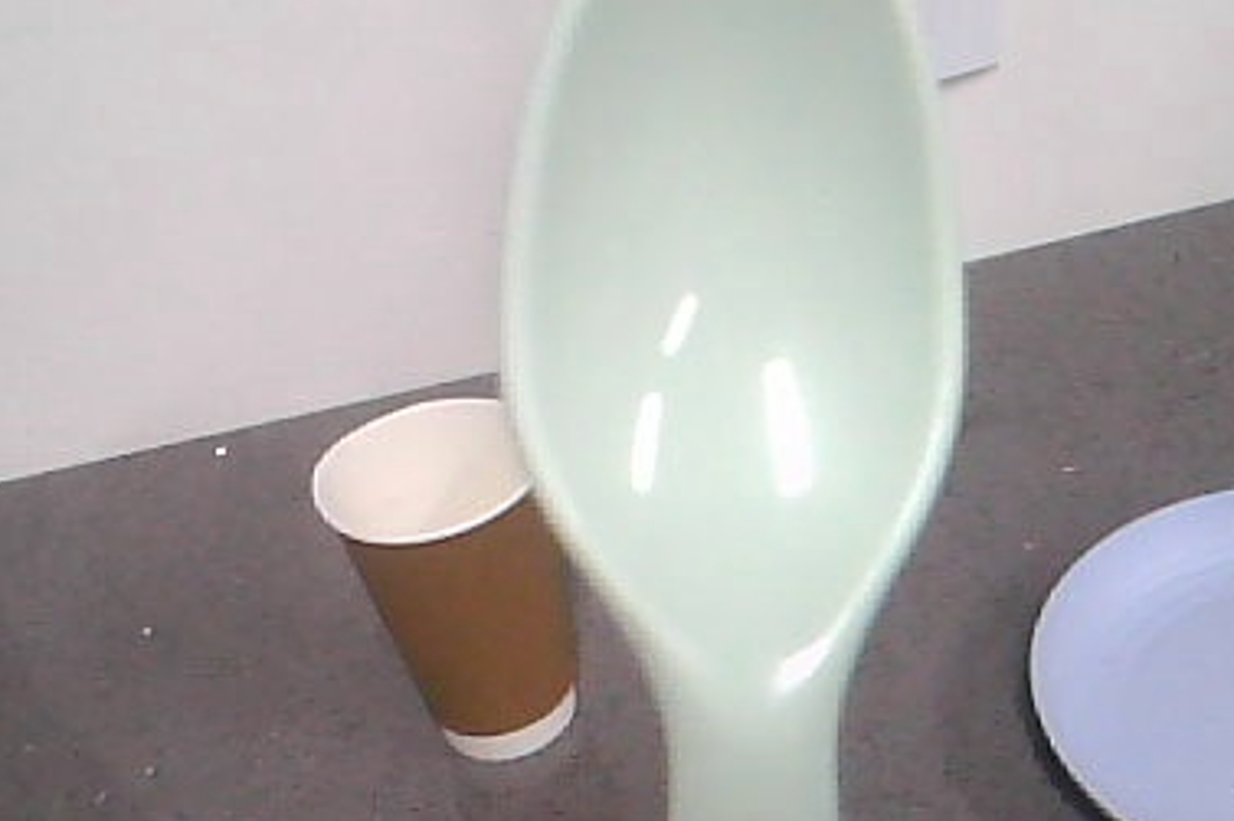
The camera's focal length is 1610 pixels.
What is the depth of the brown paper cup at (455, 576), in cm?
64.5
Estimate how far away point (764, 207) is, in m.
0.153
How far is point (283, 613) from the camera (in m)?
0.752
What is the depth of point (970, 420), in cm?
79.6
